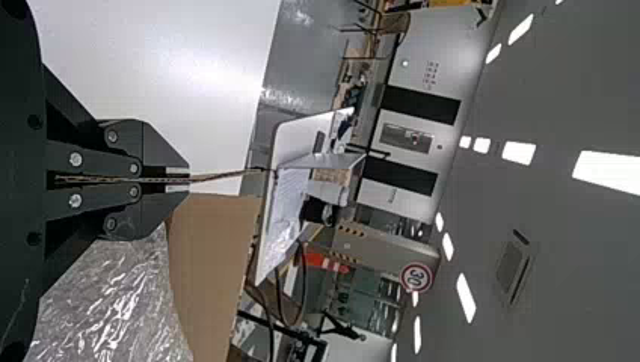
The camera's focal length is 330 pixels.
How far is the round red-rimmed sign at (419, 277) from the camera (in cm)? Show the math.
Real size ≈ 45.4 cm
Opposite edges: (400, 277), (432, 277)
Size in the image = 432 - 400 = 32 px
Depth = focal length * real size / size in the image = 330 * 45.4 / 32 = 468.2 cm
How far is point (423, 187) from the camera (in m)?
10.55
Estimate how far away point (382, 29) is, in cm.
403.3
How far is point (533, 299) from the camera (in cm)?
320.2
